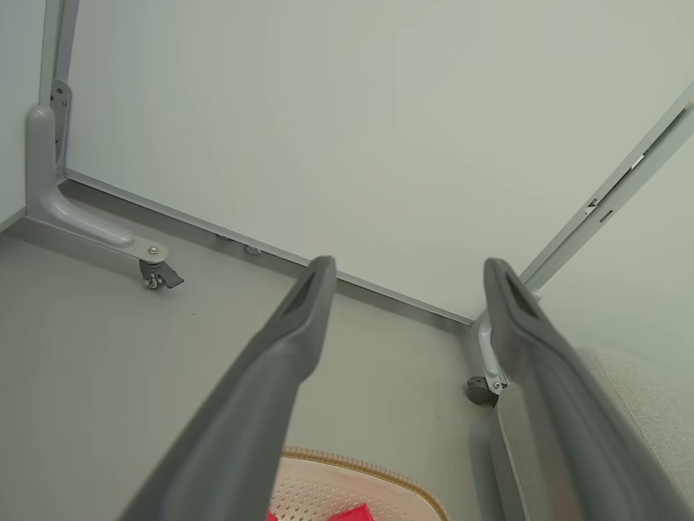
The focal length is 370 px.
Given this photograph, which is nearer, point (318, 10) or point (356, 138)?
point (318, 10)

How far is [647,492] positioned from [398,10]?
2.143ft

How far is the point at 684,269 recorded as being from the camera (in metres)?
0.822

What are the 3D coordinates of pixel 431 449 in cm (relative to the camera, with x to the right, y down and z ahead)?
(16.2, 36.3, 69.9)

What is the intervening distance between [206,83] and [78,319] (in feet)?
1.386

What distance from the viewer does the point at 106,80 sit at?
62.6 cm

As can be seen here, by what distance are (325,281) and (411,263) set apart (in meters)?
0.749

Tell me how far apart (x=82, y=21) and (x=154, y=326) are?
48.3cm

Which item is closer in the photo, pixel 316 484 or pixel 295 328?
pixel 295 328

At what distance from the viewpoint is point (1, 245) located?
0.650 m

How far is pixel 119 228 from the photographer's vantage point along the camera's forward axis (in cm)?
66.0

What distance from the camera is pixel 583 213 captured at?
2.463ft

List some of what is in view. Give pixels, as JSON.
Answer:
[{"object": "red fabric", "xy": [349, 518]}]

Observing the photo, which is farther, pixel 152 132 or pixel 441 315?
pixel 441 315

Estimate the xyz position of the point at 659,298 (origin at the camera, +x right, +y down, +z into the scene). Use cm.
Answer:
(84.1, 10.4, 88.3)

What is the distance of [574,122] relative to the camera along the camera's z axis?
63.4 cm

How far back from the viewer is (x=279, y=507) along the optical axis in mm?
494

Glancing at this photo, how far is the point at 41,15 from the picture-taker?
46.4 centimetres
